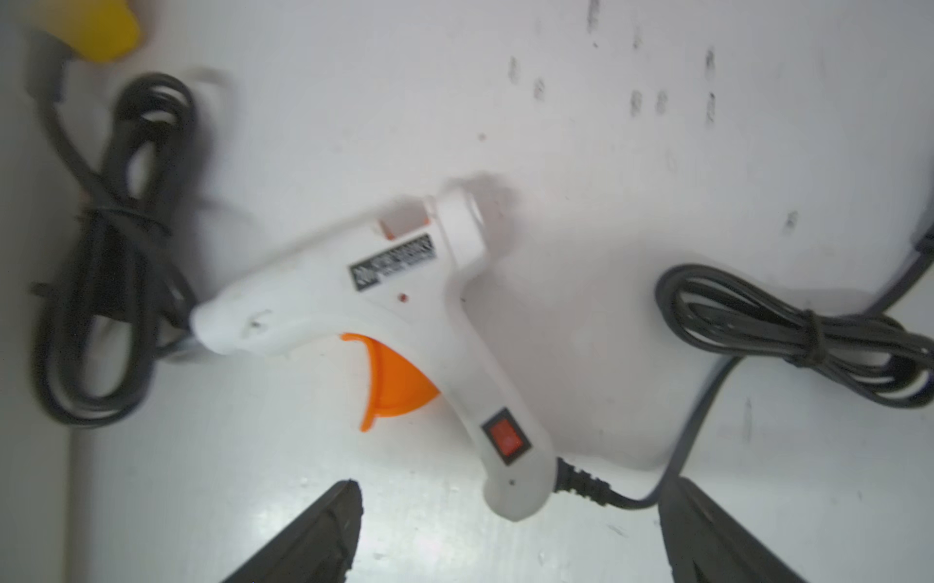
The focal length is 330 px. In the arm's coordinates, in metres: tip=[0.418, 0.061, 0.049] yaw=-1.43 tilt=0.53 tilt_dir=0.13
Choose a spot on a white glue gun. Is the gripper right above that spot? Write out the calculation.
White glue gun: at (371, 284)
Where the gripper would land: (495, 471)
Error right in the picture ≈ -0.041 m
Error up in the picture ≈ 0.056 m
Picture right, in the arm's axes = (cos(yaw), sin(yaw)) = (cos(-1.43), sin(-1.43)) = (0.140, -0.990)
Picture up, in the arm's axes = (-sin(yaw), cos(yaw)) = (0.990, 0.140)
Move = error right × picture right + error up × picture up = -0.041 × (0.140, -0.990) + 0.056 × (0.990, 0.140) = (0.050, 0.048) m
Goal = tip + move = (0.418, 0.061) + (0.050, 0.048) = (0.468, 0.109) m
Distance to move = √(0.050² + 0.048²) = 0.069 m
Lined up (within 0.02 m)? 0.069 ≥ 0.02, so no
